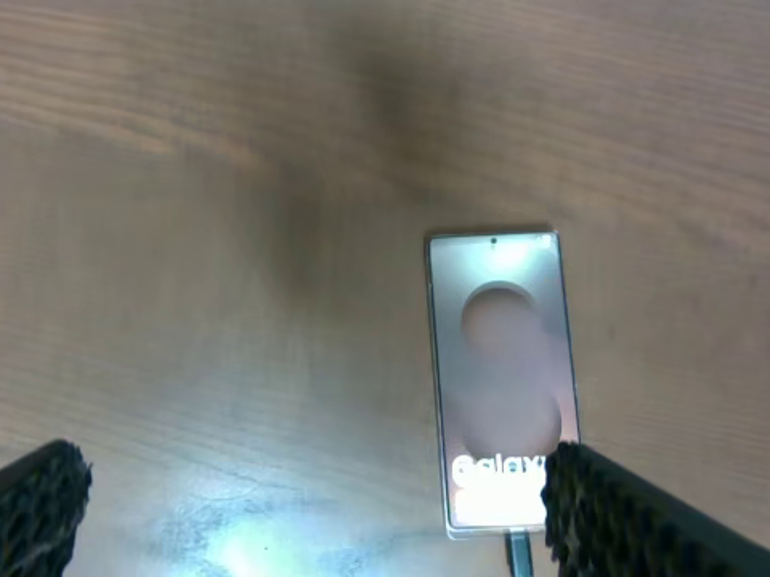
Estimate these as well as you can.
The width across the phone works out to 0.077 m.
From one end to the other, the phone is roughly 0.162 m.
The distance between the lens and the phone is 0.292 m.
